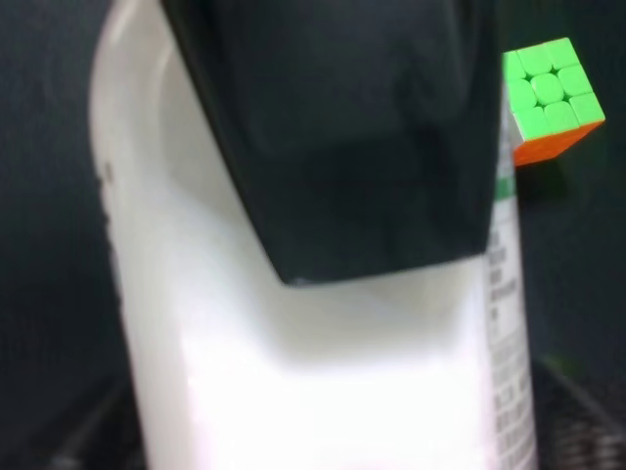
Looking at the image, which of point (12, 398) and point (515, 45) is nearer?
point (12, 398)

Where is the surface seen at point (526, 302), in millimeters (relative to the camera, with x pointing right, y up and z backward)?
(129, -40, -366)

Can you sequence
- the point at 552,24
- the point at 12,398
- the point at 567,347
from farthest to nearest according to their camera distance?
the point at 552,24
the point at 567,347
the point at 12,398

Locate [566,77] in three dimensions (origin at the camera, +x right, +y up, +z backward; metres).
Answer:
(0.143, 0.090, -0.342)

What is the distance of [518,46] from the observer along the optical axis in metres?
0.408

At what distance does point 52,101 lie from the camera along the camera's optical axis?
1.155 feet

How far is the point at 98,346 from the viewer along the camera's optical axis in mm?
322

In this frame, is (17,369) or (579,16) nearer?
(17,369)

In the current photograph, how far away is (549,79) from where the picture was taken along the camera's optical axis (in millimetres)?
341

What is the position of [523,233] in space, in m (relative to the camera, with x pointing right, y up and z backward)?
(0.131, 0.002, -0.376)

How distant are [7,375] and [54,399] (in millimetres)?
27

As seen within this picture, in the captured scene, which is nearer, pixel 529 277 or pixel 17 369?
pixel 17 369

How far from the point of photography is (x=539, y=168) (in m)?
0.389

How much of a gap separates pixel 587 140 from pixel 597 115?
0.211ft

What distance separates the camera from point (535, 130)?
1.094 ft

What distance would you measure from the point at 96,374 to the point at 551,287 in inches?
10.62

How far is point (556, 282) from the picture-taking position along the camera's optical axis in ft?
1.219

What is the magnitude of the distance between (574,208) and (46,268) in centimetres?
32.1

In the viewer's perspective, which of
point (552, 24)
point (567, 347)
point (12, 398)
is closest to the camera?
point (12, 398)

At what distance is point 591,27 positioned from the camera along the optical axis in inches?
16.62

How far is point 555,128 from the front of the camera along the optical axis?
1.099ft

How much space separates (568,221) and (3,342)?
33.8 cm
